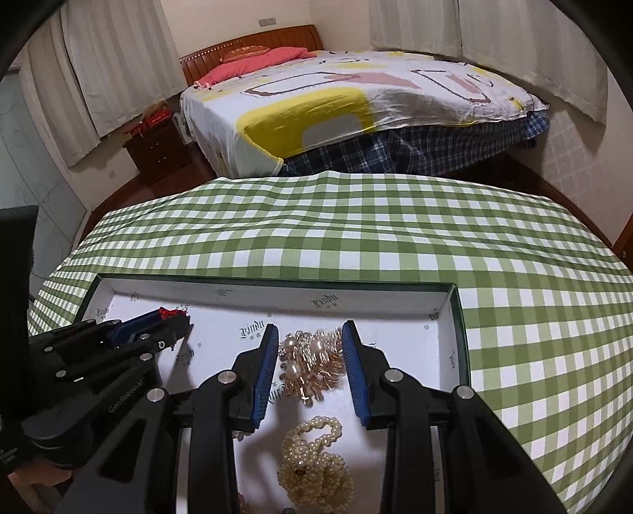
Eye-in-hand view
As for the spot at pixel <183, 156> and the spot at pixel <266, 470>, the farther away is the spot at pixel <183, 156>.
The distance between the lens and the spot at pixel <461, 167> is 55 centimeters.
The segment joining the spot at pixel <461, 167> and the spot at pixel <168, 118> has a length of 198 centimeters.
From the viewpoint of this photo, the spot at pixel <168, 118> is 139 centimeters away.
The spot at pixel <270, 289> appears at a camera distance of 15 centimeters.
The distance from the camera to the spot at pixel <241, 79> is 105 centimeters.
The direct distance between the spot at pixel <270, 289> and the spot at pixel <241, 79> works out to 150 centimeters.
